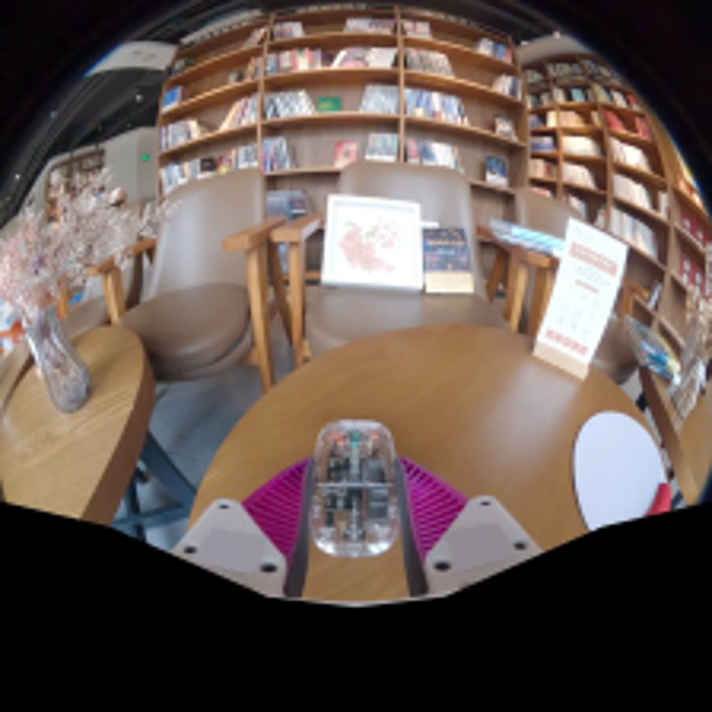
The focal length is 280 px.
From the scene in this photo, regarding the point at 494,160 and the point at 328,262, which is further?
the point at 494,160

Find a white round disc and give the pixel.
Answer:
(624, 468)

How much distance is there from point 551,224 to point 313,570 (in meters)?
1.210

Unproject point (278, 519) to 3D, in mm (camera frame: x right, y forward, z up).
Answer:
(-30, 91, -64)

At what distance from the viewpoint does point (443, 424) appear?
26.9 cm

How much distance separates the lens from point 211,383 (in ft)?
3.686

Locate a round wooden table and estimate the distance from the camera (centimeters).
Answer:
(446, 398), 29.9 centimeters

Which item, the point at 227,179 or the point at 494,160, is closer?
the point at 227,179

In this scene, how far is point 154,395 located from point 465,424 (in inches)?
17.08

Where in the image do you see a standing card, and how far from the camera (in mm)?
(583, 297), 291 mm

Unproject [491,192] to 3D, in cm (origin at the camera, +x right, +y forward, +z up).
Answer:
(104.4, 169.1, 125.8)

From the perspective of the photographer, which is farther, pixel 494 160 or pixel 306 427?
pixel 494 160

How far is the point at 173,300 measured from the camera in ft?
2.477

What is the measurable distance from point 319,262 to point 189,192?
1.128 metres

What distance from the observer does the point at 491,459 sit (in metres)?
0.231

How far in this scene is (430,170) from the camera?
2.582 ft

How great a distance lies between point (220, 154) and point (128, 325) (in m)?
1.646

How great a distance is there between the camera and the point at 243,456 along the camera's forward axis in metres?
0.230

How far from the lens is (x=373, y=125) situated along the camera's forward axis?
1.411m

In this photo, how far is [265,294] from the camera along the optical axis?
2.333 ft
